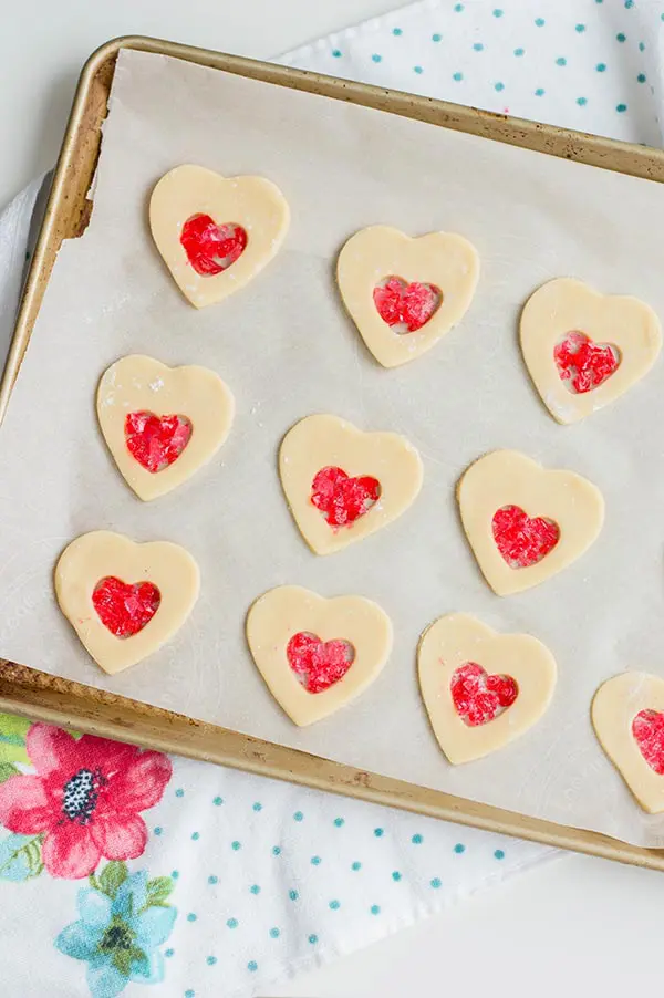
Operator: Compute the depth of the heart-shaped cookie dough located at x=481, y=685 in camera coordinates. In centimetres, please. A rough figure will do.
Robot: 79 cm
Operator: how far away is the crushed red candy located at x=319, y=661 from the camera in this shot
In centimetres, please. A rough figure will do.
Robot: 79 cm
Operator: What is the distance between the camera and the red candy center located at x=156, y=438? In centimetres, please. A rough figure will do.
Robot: 80 cm
